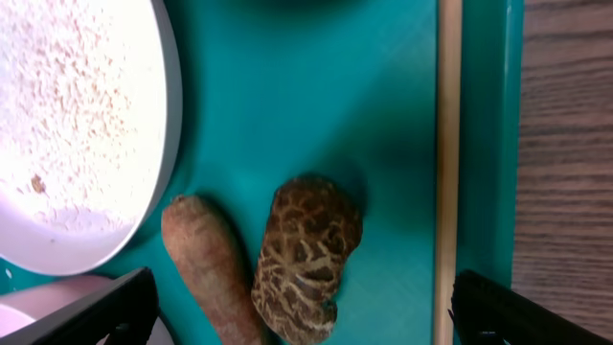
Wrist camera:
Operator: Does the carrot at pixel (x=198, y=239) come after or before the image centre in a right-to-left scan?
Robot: After
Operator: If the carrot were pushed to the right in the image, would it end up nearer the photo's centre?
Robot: Yes
